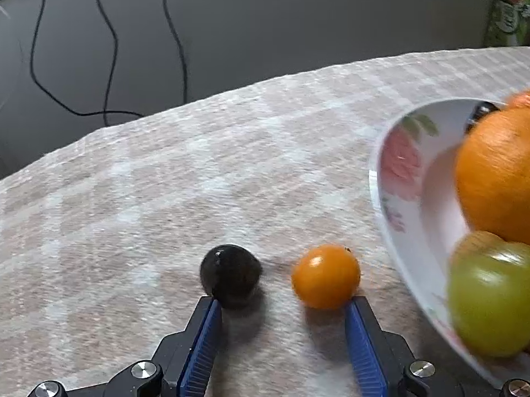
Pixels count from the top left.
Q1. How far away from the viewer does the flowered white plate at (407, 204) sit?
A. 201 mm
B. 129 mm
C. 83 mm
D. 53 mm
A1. B. 129 mm

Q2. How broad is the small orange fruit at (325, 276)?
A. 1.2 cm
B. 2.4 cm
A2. B. 2.4 cm

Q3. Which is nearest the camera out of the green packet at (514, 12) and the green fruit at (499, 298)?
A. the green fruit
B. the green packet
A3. A. the green fruit

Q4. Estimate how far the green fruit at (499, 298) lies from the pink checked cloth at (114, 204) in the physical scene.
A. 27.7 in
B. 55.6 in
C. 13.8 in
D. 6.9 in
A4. D. 6.9 in

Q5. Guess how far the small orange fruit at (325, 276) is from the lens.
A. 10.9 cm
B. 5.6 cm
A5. A. 10.9 cm

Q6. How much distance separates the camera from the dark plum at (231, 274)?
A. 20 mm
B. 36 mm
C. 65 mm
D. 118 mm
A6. D. 118 mm

